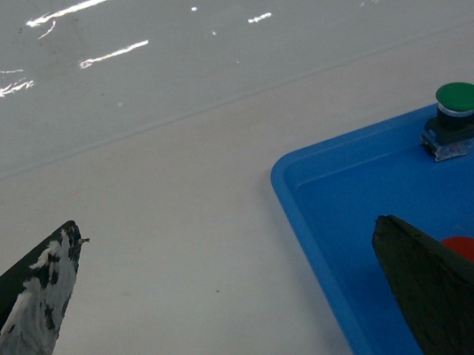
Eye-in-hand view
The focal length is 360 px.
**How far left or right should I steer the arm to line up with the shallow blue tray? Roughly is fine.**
I'd say 136 mm right.

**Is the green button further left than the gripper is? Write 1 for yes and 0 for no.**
0

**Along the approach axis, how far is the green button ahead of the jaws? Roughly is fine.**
Looks like 228 mm.

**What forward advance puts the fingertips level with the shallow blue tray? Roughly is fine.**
232 mm.

